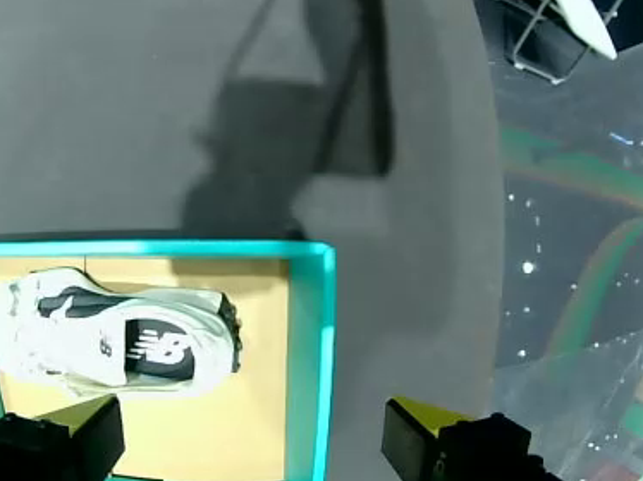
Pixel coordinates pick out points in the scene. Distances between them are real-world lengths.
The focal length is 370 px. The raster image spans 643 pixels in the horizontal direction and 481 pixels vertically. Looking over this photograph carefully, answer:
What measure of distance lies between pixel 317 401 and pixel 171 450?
0.725 ft

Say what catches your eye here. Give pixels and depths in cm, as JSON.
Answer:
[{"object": "white shoe", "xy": [104, 349], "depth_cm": 24.0}]

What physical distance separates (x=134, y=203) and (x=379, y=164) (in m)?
0.264

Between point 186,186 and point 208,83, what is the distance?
0.382ft

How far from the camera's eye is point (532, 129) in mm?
1387

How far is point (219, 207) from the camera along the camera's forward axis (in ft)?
1.166

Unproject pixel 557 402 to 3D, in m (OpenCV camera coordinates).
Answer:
(1.265, 0.785, 1.458)

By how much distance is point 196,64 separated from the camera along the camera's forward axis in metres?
0.348

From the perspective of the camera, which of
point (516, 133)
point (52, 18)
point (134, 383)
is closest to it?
point (134, 383)

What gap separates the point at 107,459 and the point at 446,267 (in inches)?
15.80

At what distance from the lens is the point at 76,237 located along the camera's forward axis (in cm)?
31.8

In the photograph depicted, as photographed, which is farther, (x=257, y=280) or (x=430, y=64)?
(x=430, y=64)

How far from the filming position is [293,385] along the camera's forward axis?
338 mm

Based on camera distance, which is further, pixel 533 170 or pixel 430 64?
pixel 533 170

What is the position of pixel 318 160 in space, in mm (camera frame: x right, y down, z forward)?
(-2, -85, 381)

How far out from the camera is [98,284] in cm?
31.9

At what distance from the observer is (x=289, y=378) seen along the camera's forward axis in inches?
13.89

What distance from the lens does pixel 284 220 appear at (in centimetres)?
37.2
